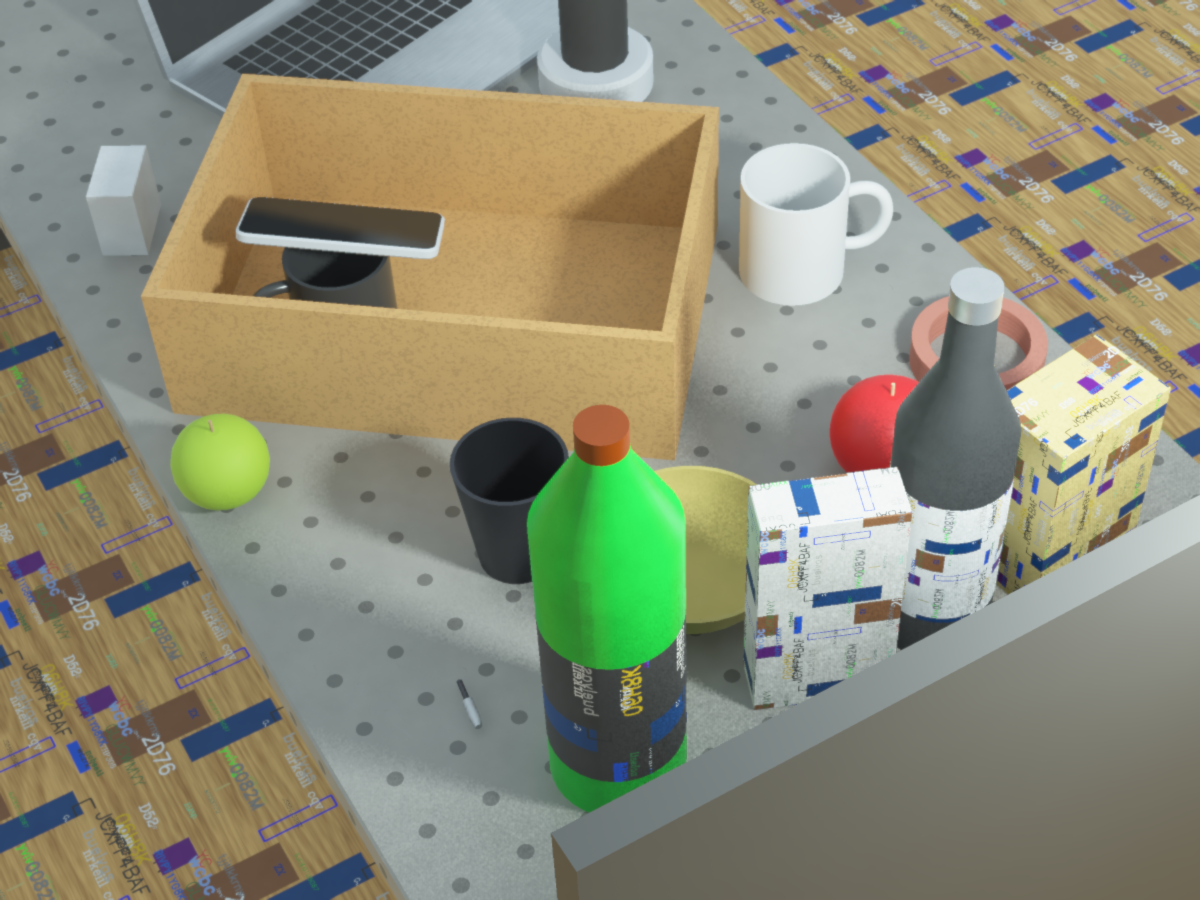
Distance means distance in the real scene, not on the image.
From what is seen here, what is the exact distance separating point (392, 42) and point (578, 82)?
0.638ft

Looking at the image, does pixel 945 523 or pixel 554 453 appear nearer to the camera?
pixel 945 523

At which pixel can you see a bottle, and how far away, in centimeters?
(956, 465), 119.9 centimeters

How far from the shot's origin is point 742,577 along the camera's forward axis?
4.539ft

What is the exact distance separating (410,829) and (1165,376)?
4.733 ft

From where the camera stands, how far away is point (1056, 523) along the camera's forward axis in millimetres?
1294

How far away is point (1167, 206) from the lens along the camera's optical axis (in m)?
2.629

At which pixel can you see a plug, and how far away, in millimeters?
[470, 706], 1315 millimeters

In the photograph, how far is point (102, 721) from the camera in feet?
6.997

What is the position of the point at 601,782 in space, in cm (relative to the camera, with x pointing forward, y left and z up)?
(123.6, -0.1, -20.3)

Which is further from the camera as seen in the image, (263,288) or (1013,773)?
(263,288)

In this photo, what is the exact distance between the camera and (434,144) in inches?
63.44

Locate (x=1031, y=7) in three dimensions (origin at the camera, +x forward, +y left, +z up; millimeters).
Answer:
(2935, -627, 643)

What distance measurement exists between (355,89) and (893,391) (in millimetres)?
500

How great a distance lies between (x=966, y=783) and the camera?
898 mm

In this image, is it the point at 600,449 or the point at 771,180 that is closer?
the point at 600,449

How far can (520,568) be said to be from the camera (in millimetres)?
1377

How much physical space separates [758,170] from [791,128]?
0.571ft

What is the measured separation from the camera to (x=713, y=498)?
4.602 feet
